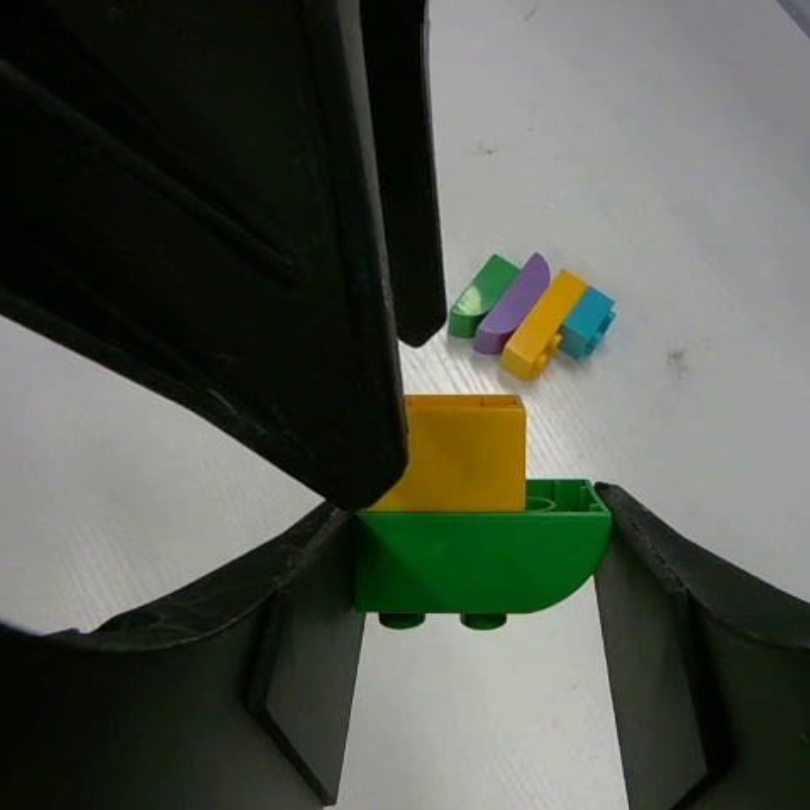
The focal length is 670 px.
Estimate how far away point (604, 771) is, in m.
0.342
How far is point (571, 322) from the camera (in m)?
0.388
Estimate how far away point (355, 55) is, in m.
0.073
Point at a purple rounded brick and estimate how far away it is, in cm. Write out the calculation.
Location: (526, 288)
Endpoints: (480, 351), (545, 262)
Span in pixels = sqrt((545 - 480)^2 + (351 - 262)^2) = 110 px
Physical span ≈ 6.6 cm
Distance from the camera = focal length * physical span / span in pixels = 670 * 6.6 / 110 = 40.2 cm
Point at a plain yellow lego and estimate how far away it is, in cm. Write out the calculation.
Location: (538, 339)
Endpoints: (513, 373), (579, 278)
Span in pixels = sqrt((579 - 513)^2 + (373 - 278)^2) = 116 px
Physical span ≈ 6.9 cm
Distance from the camera = focal length * physical span / span in pixels = 670 * 6.9 / 116 = 39.9 cm
